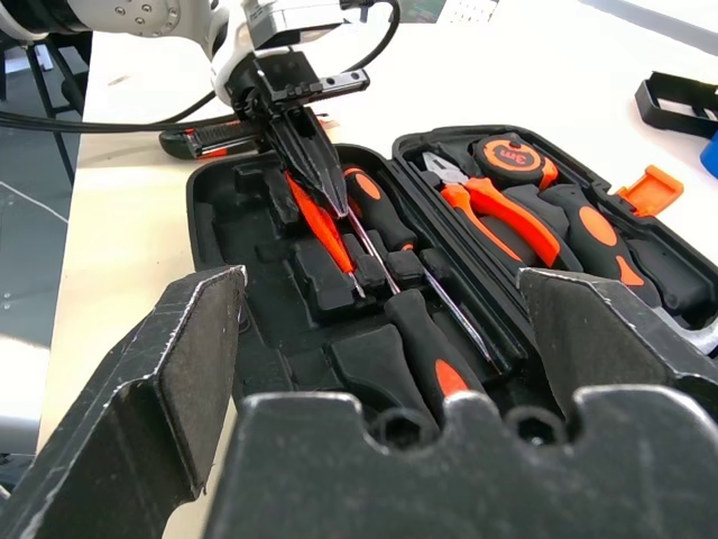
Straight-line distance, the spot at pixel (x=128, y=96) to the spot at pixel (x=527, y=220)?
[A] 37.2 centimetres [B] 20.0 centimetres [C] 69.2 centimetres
[A]
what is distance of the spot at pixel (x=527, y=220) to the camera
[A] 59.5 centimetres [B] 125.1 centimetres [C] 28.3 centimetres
[C]
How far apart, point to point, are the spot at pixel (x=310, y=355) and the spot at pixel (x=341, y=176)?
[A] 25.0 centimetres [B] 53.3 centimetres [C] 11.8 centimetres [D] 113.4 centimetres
[C]
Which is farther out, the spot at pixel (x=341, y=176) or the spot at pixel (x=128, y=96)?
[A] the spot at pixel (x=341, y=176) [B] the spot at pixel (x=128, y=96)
[B]
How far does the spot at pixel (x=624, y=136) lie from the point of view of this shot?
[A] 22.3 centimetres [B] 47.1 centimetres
[B]
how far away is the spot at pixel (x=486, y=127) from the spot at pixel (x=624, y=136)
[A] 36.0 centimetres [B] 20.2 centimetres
[B]
